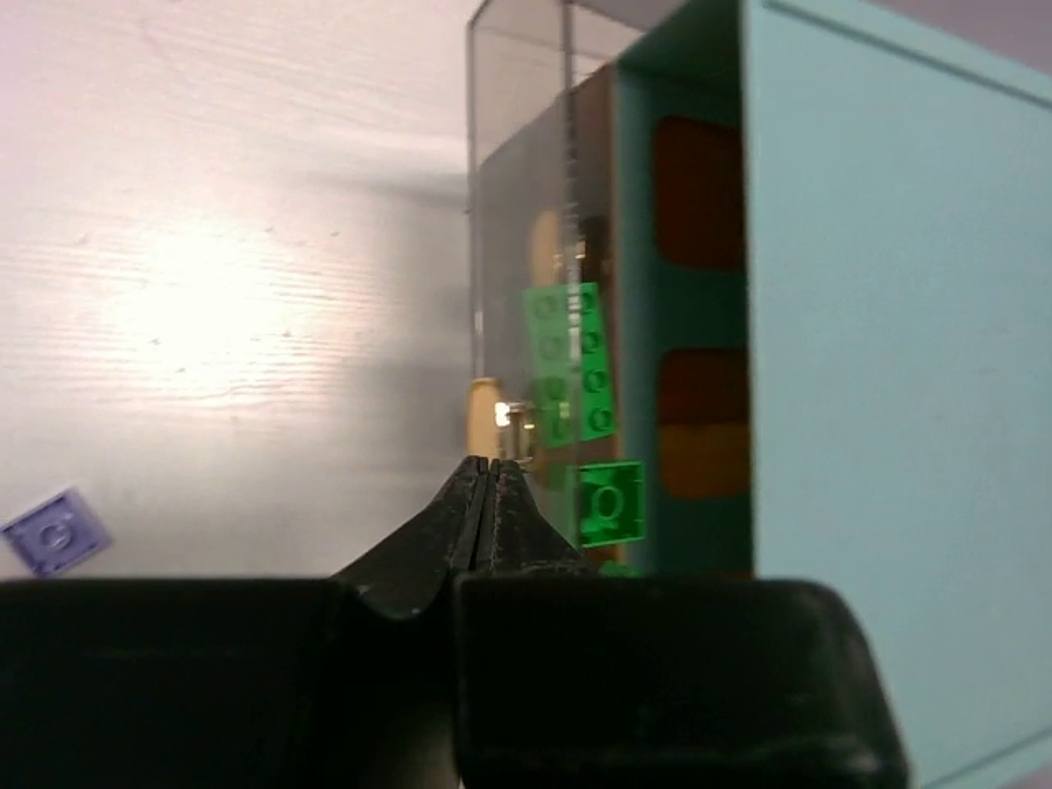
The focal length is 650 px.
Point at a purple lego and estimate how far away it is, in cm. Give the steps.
Location: (53, 538)
Endpoints: (38, 506), (72, 565)
Span in pixels = √((72 - 38)² + (565 - 506)²) = 68 px
Actual span ≈ 3.3 cm
Distance = focal length · actual span / span in pixels = 650 · 3.3 / 68 = 31.5 cm
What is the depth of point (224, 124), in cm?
36.0
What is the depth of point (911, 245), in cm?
26.3
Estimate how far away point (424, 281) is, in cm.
41.2
